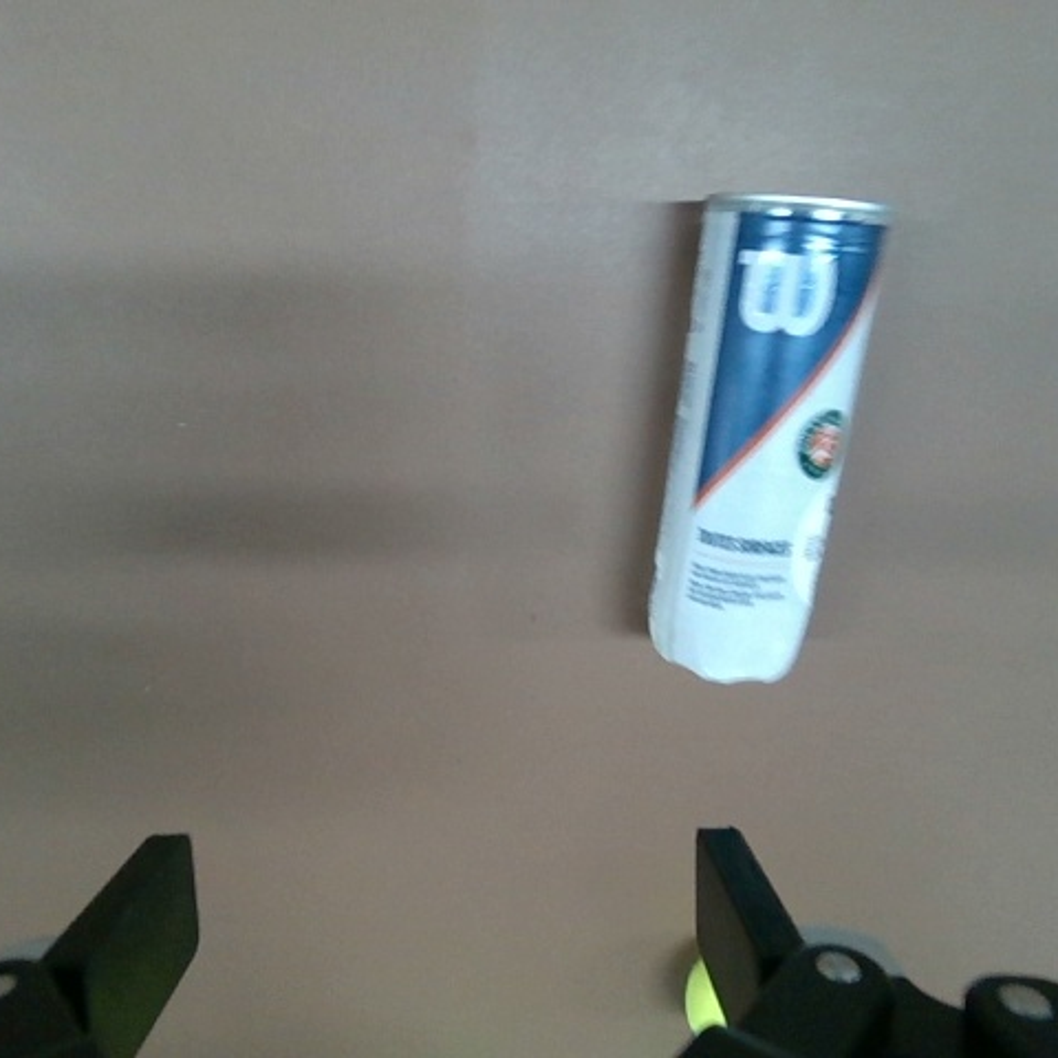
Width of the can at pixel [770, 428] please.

Close to 7.1 cm.

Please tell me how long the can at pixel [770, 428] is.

21.0 cm end to end.

